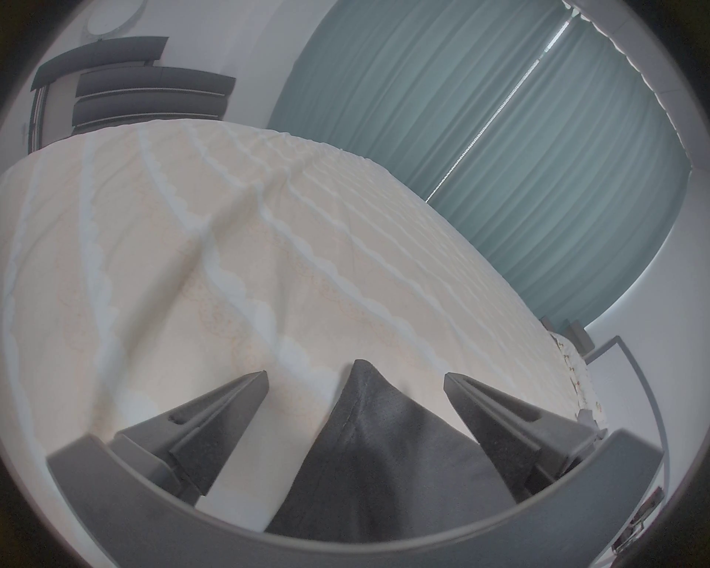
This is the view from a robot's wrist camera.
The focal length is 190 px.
> What's the distance to the point at (423, 144) from the camera position? No need to be exact.
about 1.08m
> Along the viewing direction, how far away is the point at (179, 306)? No need to be exact.
about 0.08m
> I'm trying to tell which is farther from the camera, the point at (179, 303) or the point at (247, 162).
the point at (247, 162)
> For the point at (431, 255) and the point at (370, 223), which is farther from the camera?
the point at (431, 255)
> what is distance of the point at (502, 261) to the camera
No need to be exact.
about 1.17m
> The point at (431, 255) and the point at (370, 223): distance? No need to be exact.
about 0.14m
